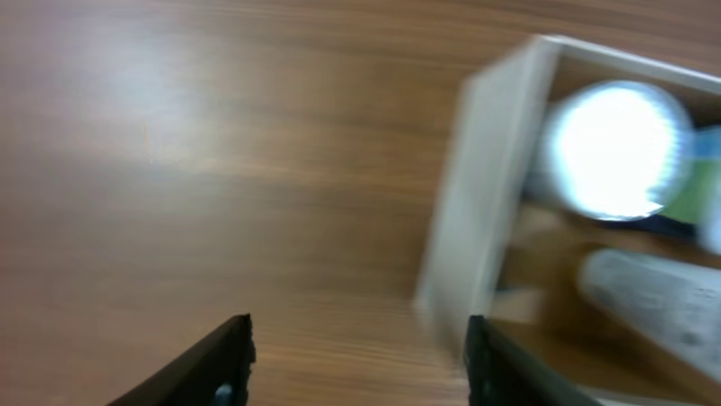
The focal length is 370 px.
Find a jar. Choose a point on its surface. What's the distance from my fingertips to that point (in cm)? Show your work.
Where the fingertips would meet: at (358, 333), depth ≈ 9.5 cm
Jar: at (614, 147), depth ≈ 20.6 cm
Forward = object depth - fingertip depth = 20.6 - 9.5 = 11.1 cm
Right of the fingertips ≈ 14.4 cm
Down from the fingertips ≈ -6.6 cm
Distance = sqrt(forward^2 + right^2 + down^2) = sqrt(11.1^2 + 14.4^2 + (-6.6)^2) = 19.3 cm
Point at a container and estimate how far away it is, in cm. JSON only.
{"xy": [484, 214], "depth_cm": 20.6}
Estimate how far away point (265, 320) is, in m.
0.288
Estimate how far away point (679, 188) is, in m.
0.212
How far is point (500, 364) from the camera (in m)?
0.071
